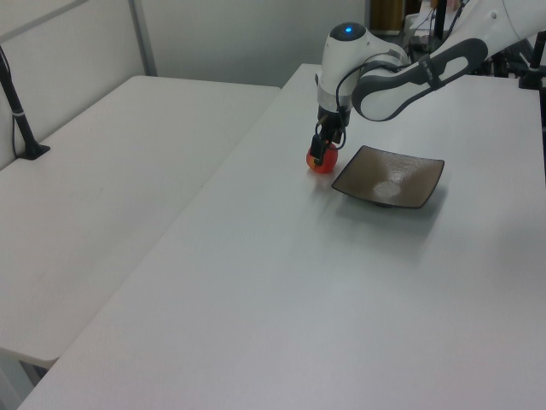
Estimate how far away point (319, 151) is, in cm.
121.5
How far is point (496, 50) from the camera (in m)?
0.93
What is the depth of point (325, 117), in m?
1.18
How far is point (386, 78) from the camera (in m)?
0.99
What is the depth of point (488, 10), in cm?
89.9
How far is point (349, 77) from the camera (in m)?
1.08
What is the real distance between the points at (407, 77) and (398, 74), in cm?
2.2
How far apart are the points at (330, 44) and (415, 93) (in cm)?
19.8
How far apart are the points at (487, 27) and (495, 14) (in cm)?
2.3
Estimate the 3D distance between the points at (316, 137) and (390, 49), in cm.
25.6
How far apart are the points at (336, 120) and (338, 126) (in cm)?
2.3
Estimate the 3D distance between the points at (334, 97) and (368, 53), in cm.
11.9
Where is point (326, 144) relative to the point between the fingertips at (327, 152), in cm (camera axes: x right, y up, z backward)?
-1.0, 1.1, 7.6
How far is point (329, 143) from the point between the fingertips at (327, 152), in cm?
8.1
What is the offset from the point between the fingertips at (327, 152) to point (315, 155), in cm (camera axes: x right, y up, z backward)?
-3.7, -1.4, 8.0
